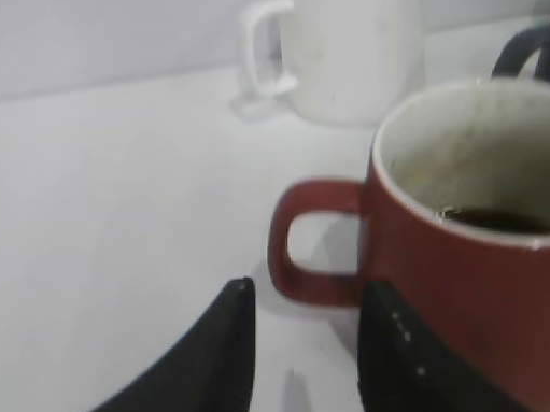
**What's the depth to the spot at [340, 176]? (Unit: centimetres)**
Close to 28.0 cm.

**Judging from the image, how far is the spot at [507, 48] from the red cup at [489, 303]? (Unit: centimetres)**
Looks like 15.5 cm.

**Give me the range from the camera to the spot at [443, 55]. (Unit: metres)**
Maybe 0.367 m.

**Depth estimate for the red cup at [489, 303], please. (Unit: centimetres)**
Maybe 13.4 cm.

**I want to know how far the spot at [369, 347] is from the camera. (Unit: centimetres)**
It's roughly 10.4 cm from the lens.

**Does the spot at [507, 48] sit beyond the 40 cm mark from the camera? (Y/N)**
N

